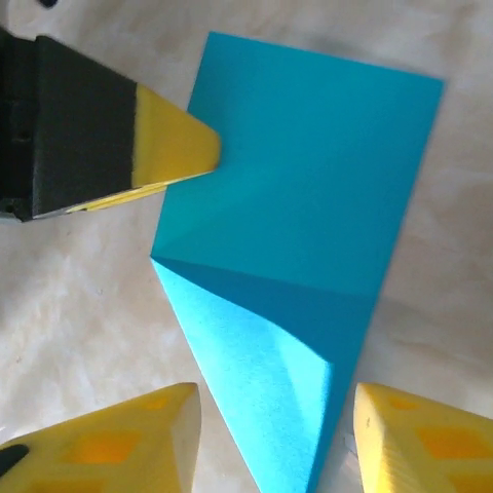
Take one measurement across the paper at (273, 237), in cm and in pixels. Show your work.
True span: about 15.3 cm
Edges: (221, 414), (327, 56)
Span in pixels = sqrt((327 - 221)^2 + (414 - 56)^2) = 373 px
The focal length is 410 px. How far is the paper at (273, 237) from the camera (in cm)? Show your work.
Depth = focal length * true span / span in pixels = 410 * 15.3 / 373 = 16.8 cm
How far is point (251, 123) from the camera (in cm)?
16.8
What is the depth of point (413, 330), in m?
0.149
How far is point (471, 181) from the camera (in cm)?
14.4
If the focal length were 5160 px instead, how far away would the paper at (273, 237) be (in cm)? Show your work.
Depth = focal length * true span / span in pixels = 5160 * 15.3 / 373 = 211.7 cm
